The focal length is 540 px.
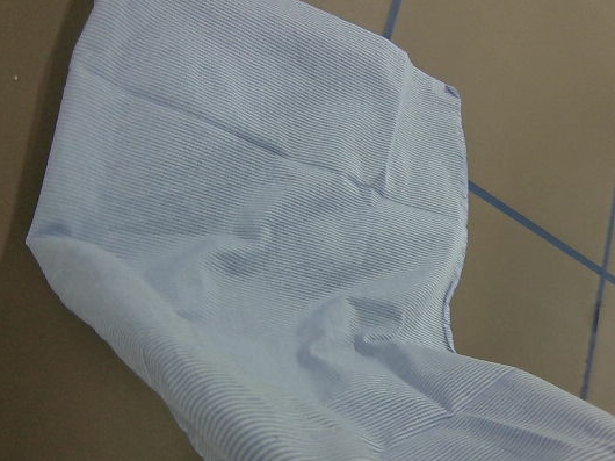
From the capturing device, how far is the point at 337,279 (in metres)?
0.45

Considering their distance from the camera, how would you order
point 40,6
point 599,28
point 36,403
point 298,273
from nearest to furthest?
point 36,403, point 40,6, point 298,273, point 599,28

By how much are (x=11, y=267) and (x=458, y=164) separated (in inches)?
15.65

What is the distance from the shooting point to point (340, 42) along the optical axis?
451 millimetres

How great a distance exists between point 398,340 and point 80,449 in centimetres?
25.1

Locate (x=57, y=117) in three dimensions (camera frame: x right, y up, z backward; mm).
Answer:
(-161, 73, -353)

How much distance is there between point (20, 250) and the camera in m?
0.34

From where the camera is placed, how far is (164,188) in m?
0.38

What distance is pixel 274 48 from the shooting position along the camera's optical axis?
0.42 metres

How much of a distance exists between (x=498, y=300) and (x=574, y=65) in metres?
0.32

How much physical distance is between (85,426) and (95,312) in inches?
3.83

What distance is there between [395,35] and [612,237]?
0.40 metres

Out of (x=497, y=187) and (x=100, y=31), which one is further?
(x=497, y=187)

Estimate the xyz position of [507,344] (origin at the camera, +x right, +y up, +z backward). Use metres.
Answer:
(0.210, -0.119, -0.558)

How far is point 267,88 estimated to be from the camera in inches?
16.51

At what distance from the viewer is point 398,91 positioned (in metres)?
0.48

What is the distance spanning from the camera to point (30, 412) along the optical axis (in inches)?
13.00

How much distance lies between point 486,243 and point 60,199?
40.1cm

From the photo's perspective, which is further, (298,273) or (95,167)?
(298,273)

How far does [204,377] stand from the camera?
23.1cm

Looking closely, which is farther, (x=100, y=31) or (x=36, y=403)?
(x=100, y=31)

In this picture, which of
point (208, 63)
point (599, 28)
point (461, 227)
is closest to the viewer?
point (208, 63)

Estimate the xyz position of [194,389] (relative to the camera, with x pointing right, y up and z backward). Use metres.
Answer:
(-0.048, -0.067, -0.228)
